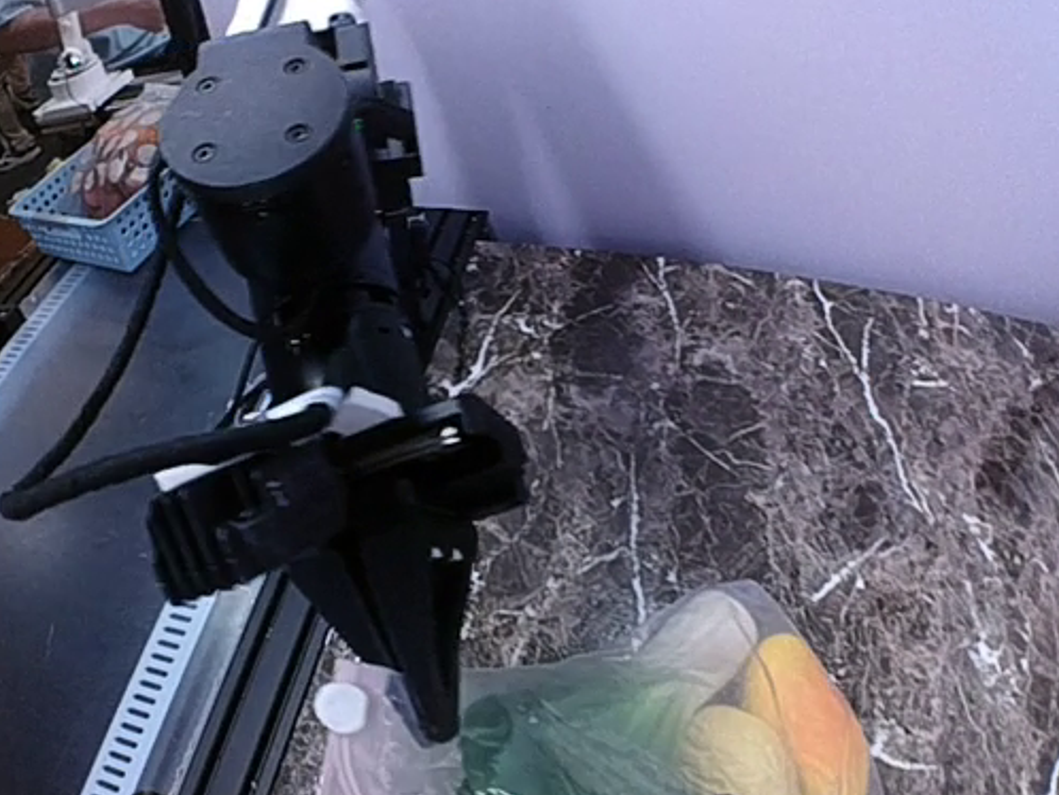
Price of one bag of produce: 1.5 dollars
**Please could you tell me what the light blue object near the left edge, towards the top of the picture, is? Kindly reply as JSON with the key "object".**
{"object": "plastic basket"}

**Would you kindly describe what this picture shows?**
A black robotic arm with a gripper reaches down towards a clear plastic bag of colourful, rounded items on a dark marble-patterned surface beside a pale wall.

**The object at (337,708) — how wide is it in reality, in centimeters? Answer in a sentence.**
The object at (337,708) has a width of 1.6 cm.

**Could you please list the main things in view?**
Robot gripper, plastic bag with colourful items, blue basket, marble-patterned surface, pale wall

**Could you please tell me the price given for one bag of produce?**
1.5 dollars

